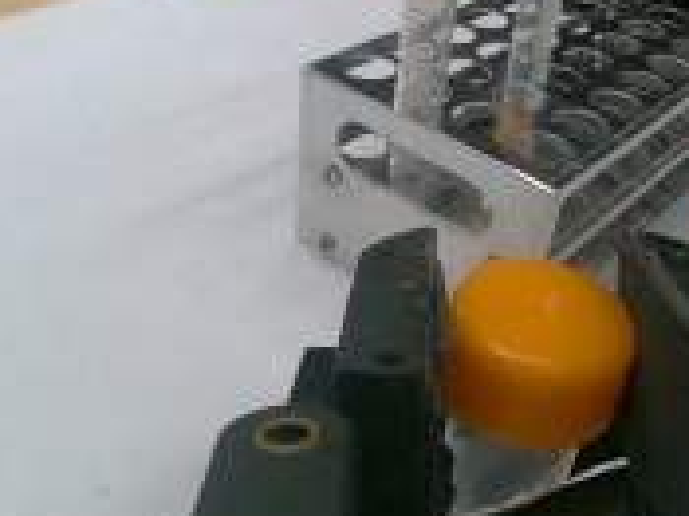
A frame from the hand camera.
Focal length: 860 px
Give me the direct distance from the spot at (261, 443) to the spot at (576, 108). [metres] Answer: 0.24 metres.
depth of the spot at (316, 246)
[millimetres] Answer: 329 millimetres.
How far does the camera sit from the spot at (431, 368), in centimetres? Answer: 8 centimetres.
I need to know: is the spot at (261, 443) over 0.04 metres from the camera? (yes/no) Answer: Yes.
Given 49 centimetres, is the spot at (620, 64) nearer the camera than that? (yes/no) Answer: Yes.
